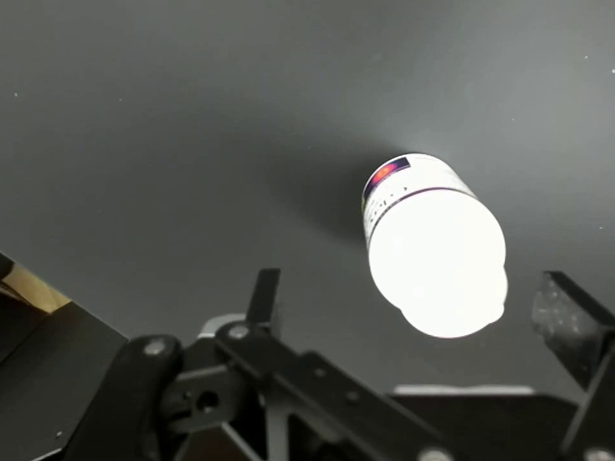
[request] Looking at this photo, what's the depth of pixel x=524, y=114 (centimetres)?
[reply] About 23.9 cm.
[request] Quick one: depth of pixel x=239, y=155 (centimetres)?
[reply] About 25.5 cm.
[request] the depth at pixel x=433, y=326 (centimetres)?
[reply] About 17.3 cm.
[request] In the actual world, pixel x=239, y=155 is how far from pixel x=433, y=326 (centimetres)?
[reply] About 13.9 cm.
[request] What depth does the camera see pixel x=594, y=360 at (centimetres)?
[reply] About 12.4 cm.
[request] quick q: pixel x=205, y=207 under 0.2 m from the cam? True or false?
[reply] False.
